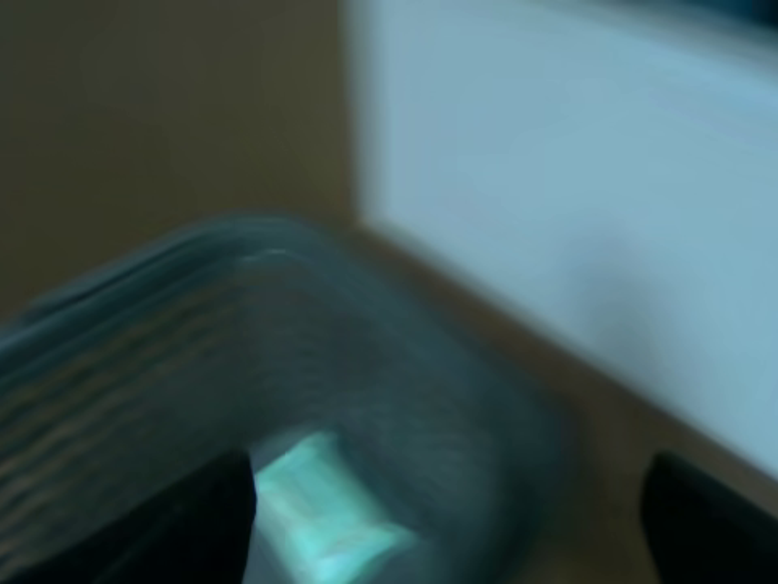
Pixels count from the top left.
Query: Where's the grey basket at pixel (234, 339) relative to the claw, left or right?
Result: left
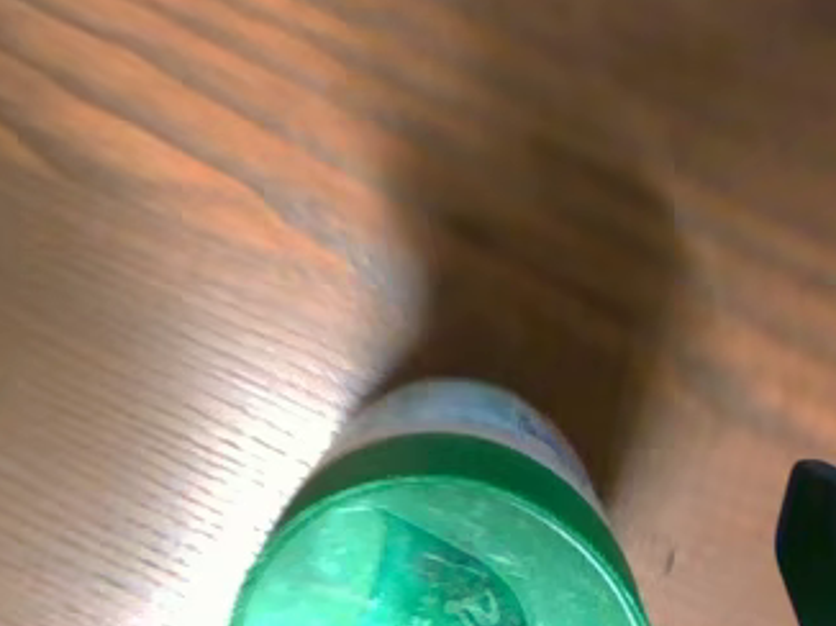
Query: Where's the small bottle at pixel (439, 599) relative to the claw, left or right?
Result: right
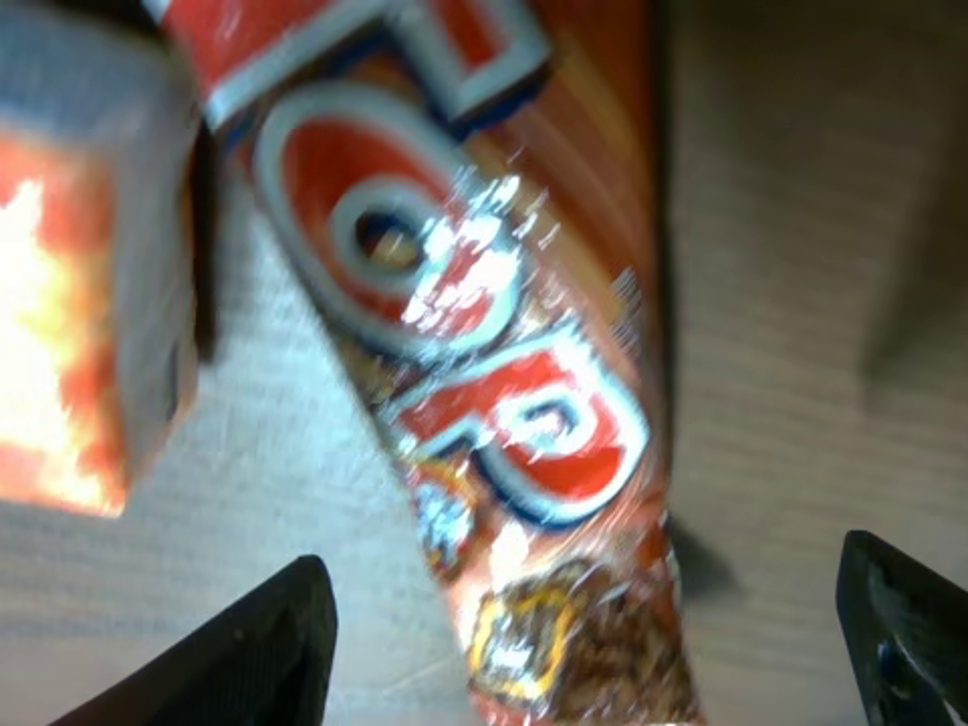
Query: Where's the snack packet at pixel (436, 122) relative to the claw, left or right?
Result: left
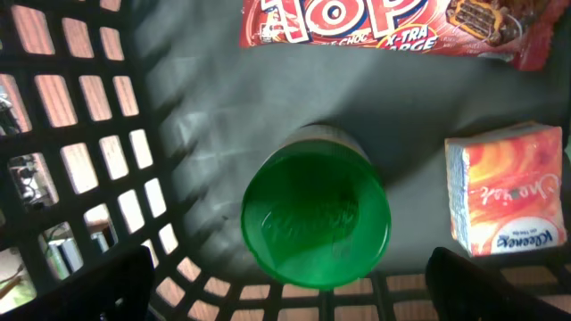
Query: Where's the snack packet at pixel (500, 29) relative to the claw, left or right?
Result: right
